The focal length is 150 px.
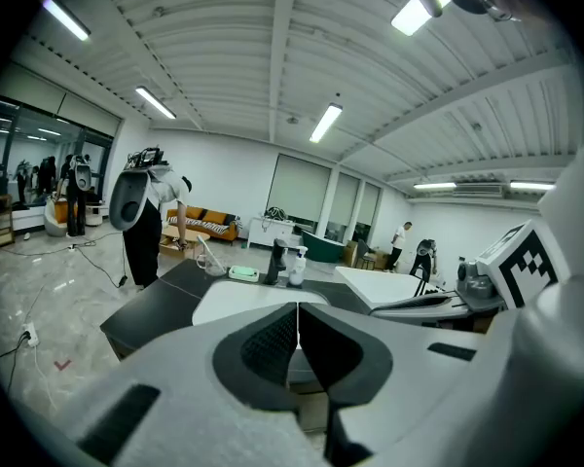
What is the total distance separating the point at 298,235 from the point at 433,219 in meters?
4.277

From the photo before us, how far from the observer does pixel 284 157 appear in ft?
12.388

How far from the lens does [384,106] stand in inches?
58.41

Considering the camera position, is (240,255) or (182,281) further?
(240,255)

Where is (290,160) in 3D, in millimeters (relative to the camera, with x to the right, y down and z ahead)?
(-48, -2034, 3812)

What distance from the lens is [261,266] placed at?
8.372 ft

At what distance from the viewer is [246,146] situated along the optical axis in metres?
3.500

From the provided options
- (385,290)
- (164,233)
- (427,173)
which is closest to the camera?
(385,290)

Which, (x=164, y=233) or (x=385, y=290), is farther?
(x=164, y=233)

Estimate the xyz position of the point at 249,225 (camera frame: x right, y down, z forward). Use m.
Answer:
(-1.129, -0.220, 3.843)

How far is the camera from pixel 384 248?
14.654 feet

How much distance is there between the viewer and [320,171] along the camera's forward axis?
3.991 meters

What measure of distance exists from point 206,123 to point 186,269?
4.257 metres

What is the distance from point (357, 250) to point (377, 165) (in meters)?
2.404

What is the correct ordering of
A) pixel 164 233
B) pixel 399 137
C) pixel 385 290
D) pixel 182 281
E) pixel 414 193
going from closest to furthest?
pixel 182 281, pixel 385 290, pixel 164 233, pixel 399 137, pixel 414 193

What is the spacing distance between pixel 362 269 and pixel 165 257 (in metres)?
4.055

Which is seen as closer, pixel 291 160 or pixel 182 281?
pixel 182 281

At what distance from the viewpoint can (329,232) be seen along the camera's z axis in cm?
434.9

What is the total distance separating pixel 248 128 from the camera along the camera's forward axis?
3159 mm

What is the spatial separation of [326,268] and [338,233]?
1.548m

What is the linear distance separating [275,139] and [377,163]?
273.9 cm

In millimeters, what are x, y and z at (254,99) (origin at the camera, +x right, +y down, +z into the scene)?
(-676, -2360, 2023)

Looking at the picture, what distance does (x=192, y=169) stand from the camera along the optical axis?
3.324 m
